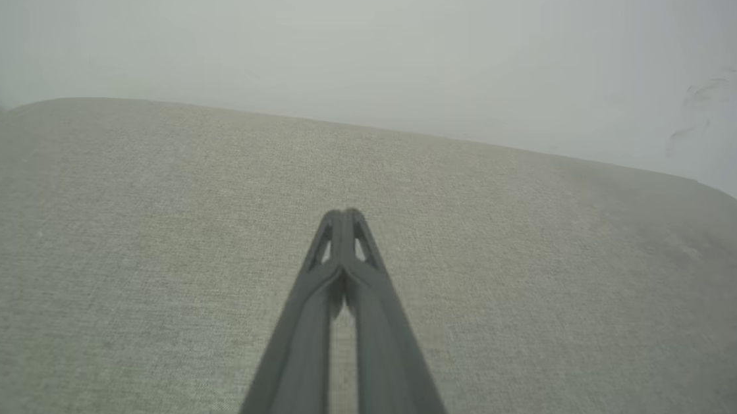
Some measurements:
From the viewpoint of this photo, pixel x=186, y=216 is 9.5in away.
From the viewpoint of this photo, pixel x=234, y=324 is 7.4in away.
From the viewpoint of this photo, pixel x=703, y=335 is 9.7in away.
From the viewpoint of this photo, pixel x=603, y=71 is 23.4in away.
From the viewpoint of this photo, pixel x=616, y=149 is 27.6in away.
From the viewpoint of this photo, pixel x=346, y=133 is 16.6in away.
